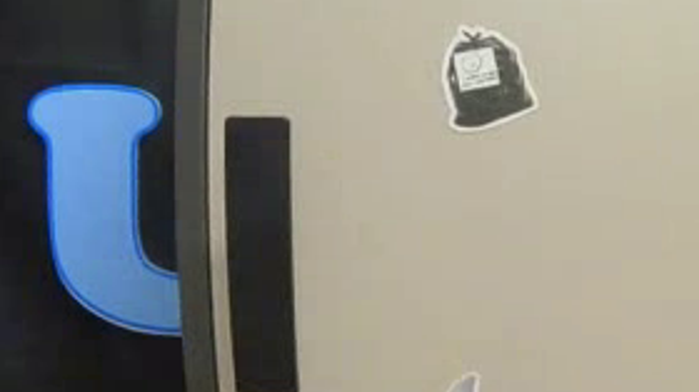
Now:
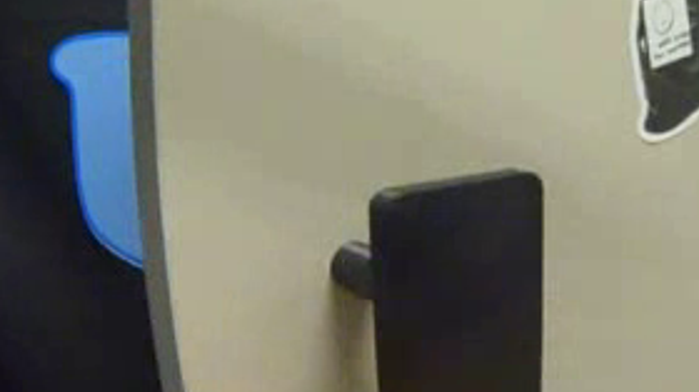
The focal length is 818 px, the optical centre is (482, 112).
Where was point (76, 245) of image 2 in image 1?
[43, 297]
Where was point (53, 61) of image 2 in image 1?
[30, 112]
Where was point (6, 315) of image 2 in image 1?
out of view
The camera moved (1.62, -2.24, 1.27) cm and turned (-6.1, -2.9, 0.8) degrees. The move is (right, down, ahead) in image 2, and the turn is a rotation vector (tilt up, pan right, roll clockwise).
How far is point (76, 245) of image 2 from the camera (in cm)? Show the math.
Same point in image 1: (43, 297)
Lens distortion: too large to triangulate
Depth: about 84.6 cm
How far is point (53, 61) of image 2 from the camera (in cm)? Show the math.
Same point in image 1: (30, 112)
Lens distortion: too large to triangulate
Depth: about 83.1 cm
